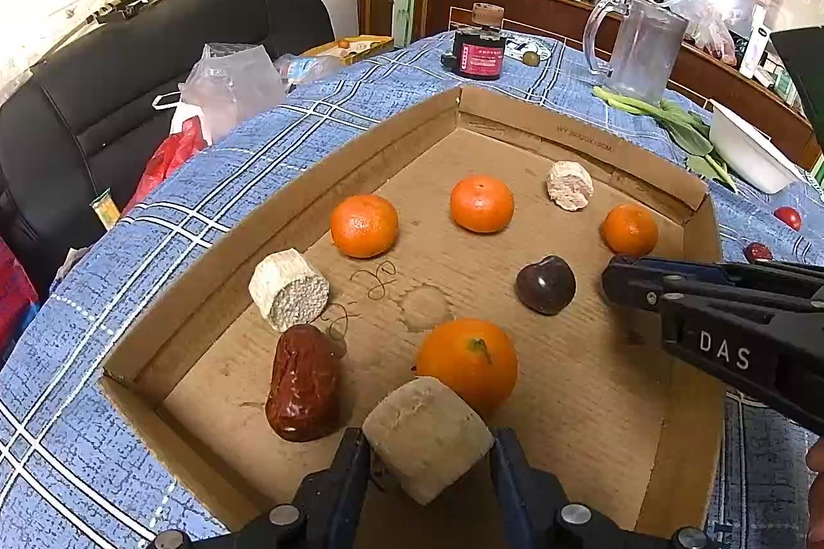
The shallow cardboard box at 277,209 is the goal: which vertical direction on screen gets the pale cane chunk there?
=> up
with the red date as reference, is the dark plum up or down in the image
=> up
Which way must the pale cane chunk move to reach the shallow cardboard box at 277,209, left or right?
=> left
